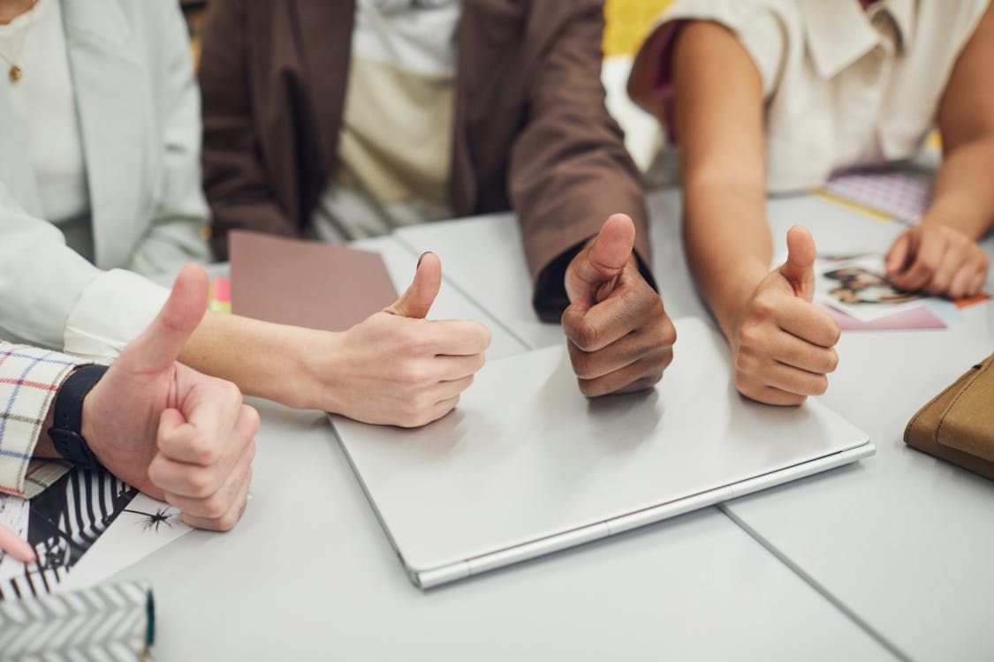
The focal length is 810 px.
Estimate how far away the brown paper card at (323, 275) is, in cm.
82.7
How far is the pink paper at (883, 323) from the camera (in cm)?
82.0
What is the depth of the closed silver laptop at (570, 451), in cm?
58.5
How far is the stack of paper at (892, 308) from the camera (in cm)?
85.9
